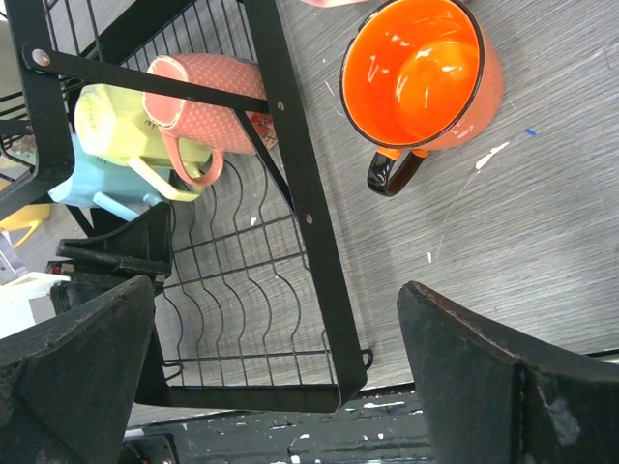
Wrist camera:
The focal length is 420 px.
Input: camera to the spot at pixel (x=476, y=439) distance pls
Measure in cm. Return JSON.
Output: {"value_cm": 9.2}
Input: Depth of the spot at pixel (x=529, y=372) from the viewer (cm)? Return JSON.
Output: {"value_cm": 7.3}
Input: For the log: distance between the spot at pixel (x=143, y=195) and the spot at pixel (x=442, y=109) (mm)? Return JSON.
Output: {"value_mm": 302}
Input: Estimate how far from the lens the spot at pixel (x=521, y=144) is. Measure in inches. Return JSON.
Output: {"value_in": 11.8}
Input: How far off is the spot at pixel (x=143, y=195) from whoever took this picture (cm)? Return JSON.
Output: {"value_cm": 43.4}
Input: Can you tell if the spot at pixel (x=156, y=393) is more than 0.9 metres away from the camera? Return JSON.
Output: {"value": false}
